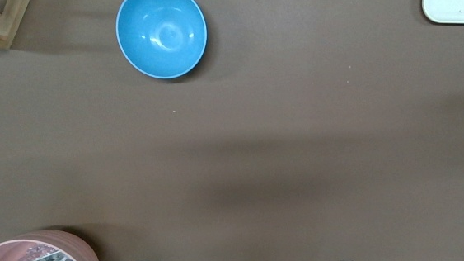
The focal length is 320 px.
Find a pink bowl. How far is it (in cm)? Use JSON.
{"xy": [64, 242], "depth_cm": 53.5}
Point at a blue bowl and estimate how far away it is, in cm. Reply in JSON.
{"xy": [160, 24], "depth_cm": 50.3}
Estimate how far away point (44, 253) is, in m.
0.579
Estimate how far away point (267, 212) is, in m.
0.601
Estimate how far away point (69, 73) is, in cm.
53.3
